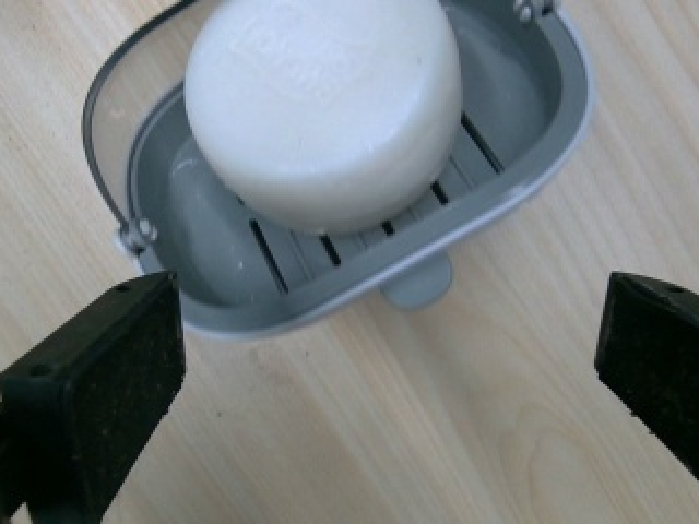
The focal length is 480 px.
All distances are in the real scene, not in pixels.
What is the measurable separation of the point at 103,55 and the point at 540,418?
21.2cm

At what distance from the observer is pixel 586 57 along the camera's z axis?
0.16m

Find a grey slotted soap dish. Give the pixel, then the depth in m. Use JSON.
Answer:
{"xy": [542, 164], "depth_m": 0.168}

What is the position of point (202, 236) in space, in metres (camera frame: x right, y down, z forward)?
(-0.053, -0.009, 0.172)

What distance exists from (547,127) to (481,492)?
0.467ft

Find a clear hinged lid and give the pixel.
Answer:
[99, 132]

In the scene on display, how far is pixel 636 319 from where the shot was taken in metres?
0.08

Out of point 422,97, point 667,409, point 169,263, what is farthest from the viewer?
point 169,263

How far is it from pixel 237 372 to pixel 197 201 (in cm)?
6.6

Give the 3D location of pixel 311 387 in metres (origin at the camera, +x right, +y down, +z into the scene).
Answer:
(-0.015, 0.049, 0.184)

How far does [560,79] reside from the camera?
16.1 cm

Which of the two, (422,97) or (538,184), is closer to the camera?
(422,97)

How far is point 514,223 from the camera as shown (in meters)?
0.17

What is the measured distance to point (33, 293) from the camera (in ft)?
0.59

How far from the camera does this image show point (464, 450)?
18.7 centimetres

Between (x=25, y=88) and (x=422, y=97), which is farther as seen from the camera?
(x=25, y=88)

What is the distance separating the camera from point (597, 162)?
171mm

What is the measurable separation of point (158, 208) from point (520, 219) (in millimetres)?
132

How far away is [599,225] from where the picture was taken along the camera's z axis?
174 millimetres
